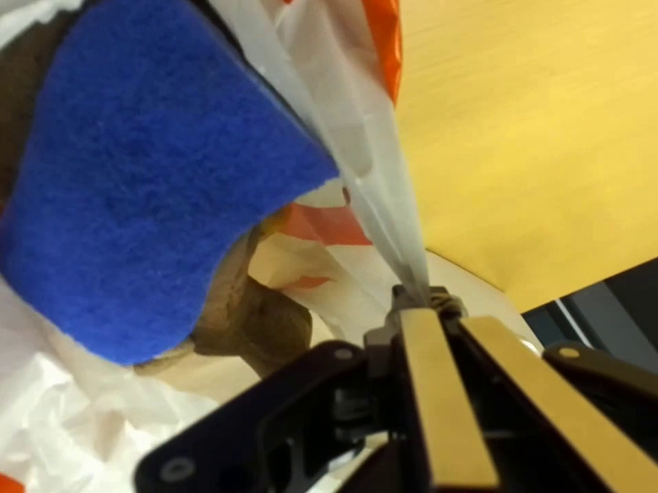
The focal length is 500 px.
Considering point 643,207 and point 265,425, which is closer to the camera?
point 265,425

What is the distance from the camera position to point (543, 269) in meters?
0.663

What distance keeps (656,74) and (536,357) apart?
39.0cm

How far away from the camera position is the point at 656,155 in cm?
51.0

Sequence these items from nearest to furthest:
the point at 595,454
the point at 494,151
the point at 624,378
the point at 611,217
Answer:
the point at 595,454
the point at 624,378
the point at 494,151
the point at 611,217

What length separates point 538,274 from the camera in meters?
0.674

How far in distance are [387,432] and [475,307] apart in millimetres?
402

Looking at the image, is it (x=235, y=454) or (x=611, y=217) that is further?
(x=611, y=217)

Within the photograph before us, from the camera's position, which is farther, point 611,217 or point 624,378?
point 611,217

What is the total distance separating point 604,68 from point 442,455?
382 mm

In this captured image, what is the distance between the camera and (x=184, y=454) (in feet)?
0.273

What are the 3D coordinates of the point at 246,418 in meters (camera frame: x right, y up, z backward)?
(-0.015, -0.032, -0.093)

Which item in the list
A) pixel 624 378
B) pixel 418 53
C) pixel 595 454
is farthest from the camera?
pixel 418 53

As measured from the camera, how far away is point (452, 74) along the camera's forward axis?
0.322 m

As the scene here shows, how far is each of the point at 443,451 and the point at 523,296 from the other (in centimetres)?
70.0

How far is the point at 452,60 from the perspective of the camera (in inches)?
12.25

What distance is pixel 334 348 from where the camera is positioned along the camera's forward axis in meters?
0.118

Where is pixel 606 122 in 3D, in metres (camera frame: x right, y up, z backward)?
(0.238, 0.107, -0.430)

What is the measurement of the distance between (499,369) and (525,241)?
498 millimetres

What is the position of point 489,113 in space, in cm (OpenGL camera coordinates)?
(11.7, 9.7, -36.7)

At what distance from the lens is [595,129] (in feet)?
1.418

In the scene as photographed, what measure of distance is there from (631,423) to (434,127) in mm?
278

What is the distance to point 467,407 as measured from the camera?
0.093 m
